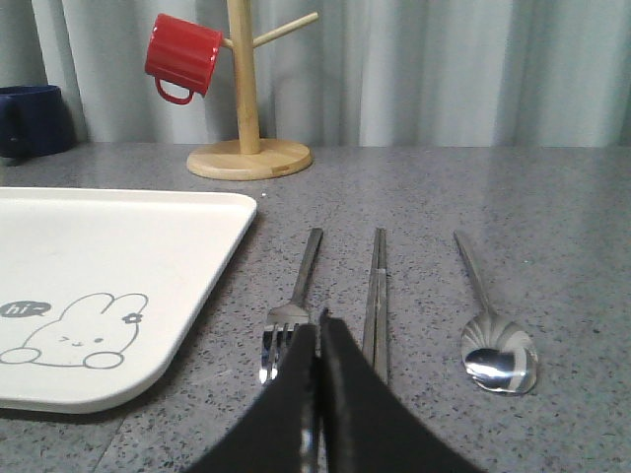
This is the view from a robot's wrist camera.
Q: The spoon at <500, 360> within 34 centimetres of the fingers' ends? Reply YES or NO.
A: YES.
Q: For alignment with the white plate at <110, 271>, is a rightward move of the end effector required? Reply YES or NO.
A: NO.
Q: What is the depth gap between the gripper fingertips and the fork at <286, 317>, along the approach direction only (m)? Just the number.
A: 0.131
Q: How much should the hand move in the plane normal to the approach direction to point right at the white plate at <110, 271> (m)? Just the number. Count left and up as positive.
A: [0.146, -0.080]
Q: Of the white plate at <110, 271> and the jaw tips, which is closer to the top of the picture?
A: The white plate at <110, 271>.
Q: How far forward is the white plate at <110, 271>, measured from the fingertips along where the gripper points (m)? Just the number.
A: 0.211
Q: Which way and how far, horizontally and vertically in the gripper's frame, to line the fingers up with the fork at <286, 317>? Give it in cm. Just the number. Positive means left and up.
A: [1.8, -6.9]
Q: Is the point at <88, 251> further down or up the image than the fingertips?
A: Up.
